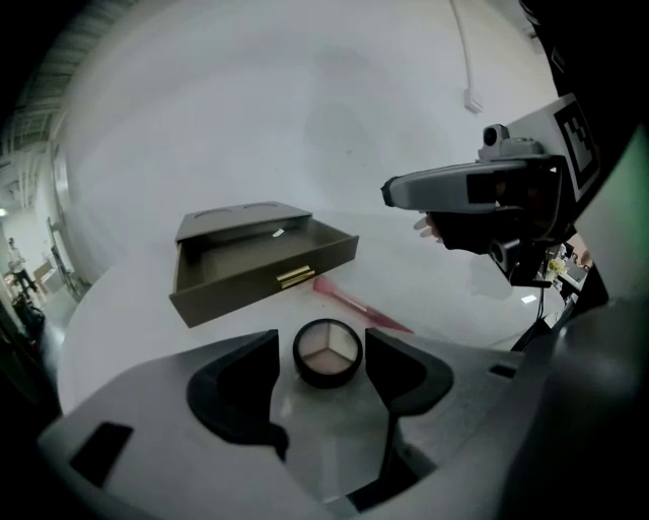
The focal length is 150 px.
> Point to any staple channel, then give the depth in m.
I don't see the staple channel anywhere in the frame.
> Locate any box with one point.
column 255, row 289
